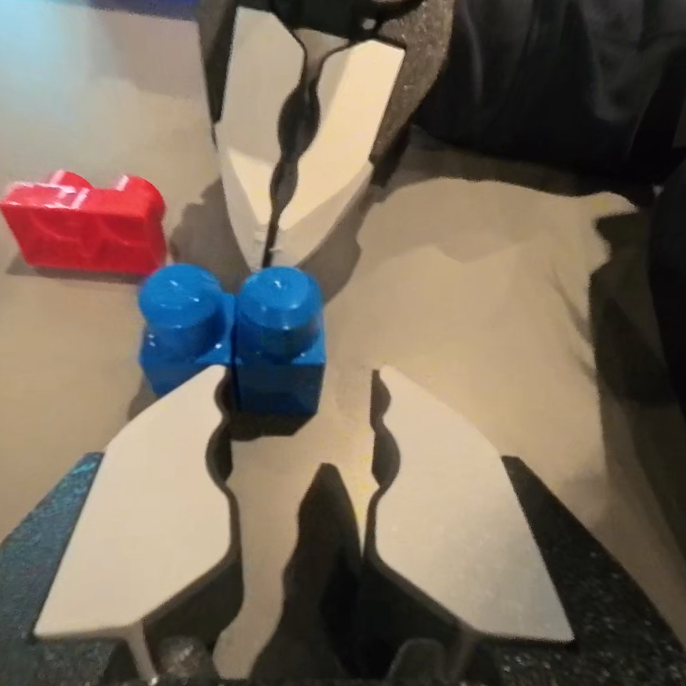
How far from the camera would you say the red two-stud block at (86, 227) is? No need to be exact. Approximately 8 inches
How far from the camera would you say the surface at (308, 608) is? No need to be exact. Approximately 6 inches
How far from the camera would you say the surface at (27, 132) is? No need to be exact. Approximately 11 inches
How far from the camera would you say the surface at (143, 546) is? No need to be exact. Approximately 3 inches
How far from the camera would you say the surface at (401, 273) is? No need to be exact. Approximately 9 inches
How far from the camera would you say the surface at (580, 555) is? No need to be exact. Approximately 3 inches
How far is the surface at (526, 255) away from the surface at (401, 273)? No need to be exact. Approximately 3 inches
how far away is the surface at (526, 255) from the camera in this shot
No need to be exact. Approximately 10 inches
